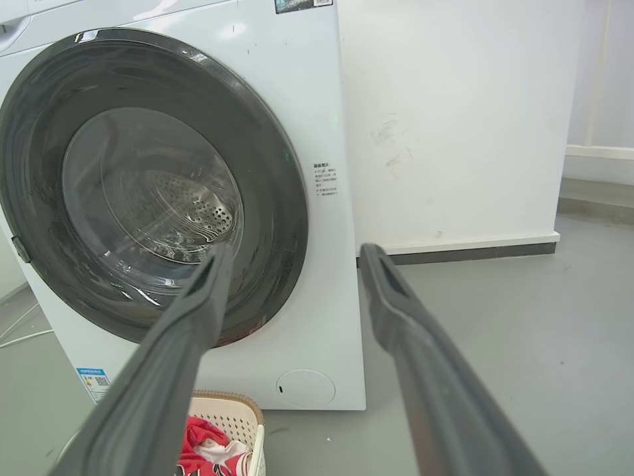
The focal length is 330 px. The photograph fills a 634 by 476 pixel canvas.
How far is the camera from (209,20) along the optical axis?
0.38m

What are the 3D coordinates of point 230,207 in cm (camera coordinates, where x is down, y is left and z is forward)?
(-5.2, 14.4, 53.3)

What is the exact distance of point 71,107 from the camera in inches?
16.16

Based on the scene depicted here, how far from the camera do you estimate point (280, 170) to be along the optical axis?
15.90 inches

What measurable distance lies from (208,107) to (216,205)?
18.6 centimetres

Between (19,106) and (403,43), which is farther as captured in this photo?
(403,43)

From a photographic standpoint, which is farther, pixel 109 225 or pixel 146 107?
pixel 109 225

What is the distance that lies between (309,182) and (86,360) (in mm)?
607

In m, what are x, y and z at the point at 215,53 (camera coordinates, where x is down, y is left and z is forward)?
(-0.229, 0.126, 0.391)

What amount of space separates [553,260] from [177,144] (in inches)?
46.35

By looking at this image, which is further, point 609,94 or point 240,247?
point 609,94

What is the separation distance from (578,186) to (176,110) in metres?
1.62

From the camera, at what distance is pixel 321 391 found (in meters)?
0.63

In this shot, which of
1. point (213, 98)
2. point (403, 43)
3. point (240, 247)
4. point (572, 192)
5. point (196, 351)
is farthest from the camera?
point (572, 192)

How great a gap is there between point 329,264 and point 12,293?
1395mm

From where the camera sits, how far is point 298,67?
39.2 centimetres

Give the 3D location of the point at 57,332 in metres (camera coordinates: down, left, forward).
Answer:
(0.190, 0.523, 0.607)

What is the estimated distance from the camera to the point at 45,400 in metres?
0.77

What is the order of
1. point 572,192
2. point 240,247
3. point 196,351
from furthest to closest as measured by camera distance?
1. point 572,192
2. point 240,247
3. point 196,351

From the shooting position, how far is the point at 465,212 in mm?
1085

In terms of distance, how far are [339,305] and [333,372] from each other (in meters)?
0.15

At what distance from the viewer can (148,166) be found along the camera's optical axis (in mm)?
495

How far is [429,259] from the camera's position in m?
1.16
